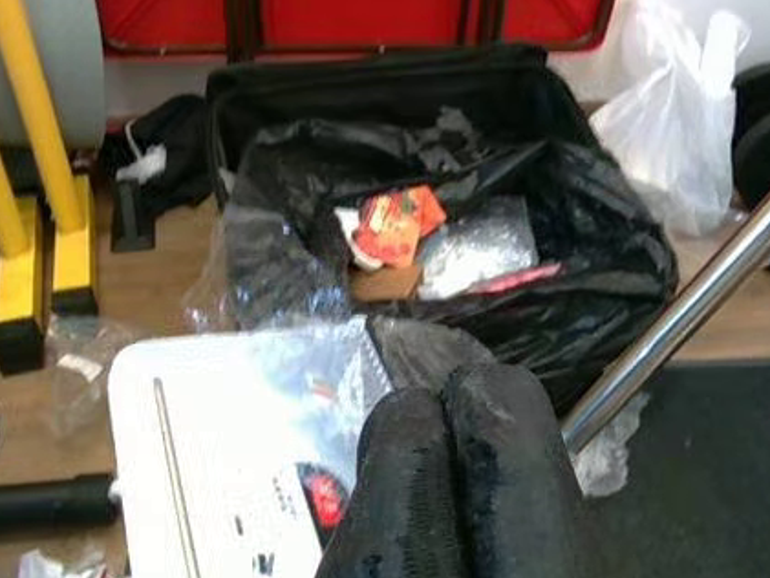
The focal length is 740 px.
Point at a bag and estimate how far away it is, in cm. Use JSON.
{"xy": [478, 125], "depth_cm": 104.5}
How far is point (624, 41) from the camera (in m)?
1.34
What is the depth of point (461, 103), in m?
1.02
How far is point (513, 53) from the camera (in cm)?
101.2
